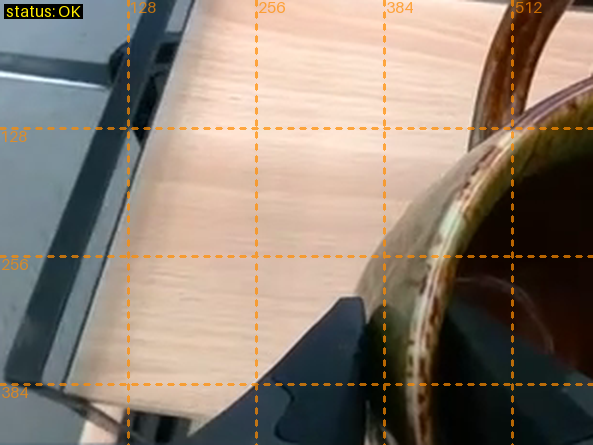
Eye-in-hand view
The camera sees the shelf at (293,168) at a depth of 23.4 cm.
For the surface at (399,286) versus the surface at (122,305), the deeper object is the surface at (122,305).
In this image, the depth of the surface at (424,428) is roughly 7.9 cm.
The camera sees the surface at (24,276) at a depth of 128.0 cm.
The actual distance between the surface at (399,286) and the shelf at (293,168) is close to 14.8 cm.
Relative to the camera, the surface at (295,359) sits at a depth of 7.9 cm.
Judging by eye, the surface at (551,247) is 14.2 cm from the camera.
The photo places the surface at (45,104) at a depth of 146.6 cm.
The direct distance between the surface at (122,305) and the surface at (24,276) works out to 117.3 cm.
